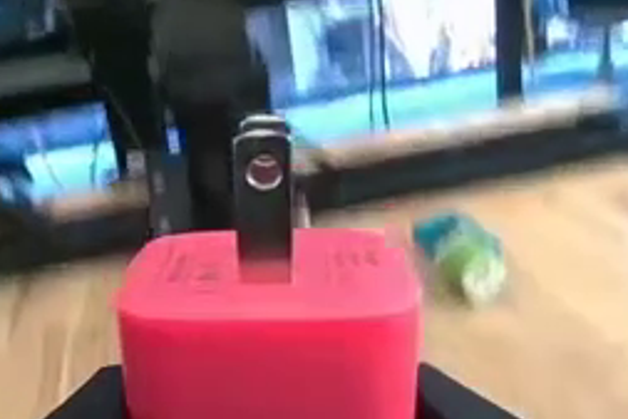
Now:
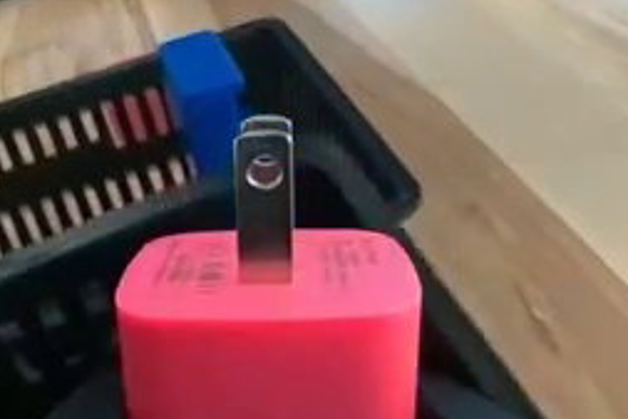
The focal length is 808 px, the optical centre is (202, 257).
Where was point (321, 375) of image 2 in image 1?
moved
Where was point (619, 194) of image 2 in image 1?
out of view
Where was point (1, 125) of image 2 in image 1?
out of view
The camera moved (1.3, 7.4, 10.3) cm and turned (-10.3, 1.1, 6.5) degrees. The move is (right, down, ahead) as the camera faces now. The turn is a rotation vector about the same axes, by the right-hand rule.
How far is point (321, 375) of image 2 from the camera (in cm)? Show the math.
Same point in image 1: it moved, so can't triangulate
Estimated depth ≈ 7.8 cm
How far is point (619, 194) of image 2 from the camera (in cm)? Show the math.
Same point in image 1: out of view, so can't triangulate
Estimated depth ≈ 21.8 cm
